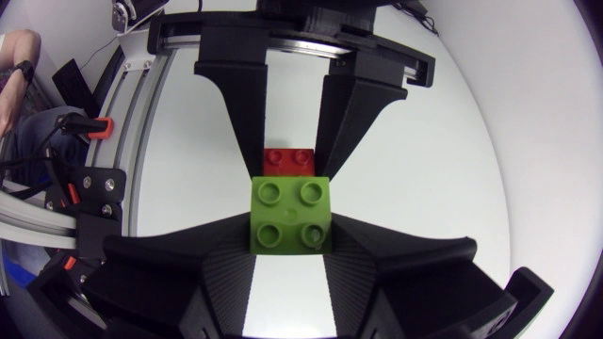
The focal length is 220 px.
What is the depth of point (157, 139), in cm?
24.9
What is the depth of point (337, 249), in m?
0.072
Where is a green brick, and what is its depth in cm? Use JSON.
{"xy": [291, 216], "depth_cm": 8.2}
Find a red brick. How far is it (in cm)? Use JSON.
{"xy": [289, 161], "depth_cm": 12.9}
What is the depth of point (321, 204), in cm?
8.6
